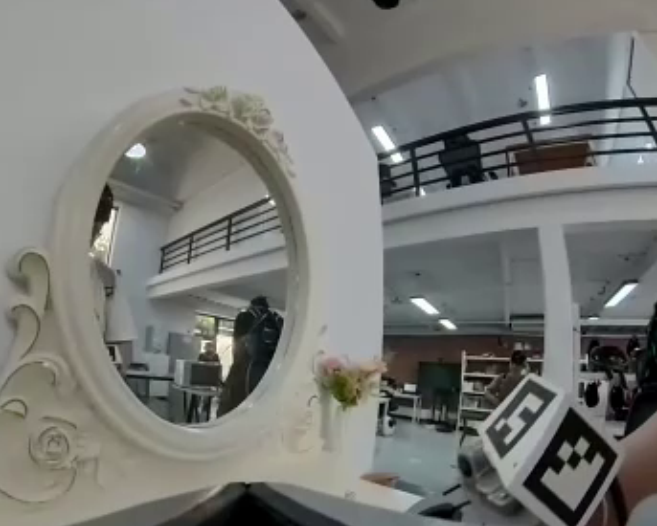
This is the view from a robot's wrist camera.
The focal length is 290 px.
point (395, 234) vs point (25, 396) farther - point (395, 234)
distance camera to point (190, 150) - 504 mm
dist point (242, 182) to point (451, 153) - 3581 mm
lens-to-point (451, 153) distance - 3594 mm
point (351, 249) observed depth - 948 mm
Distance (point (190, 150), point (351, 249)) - 572 mm
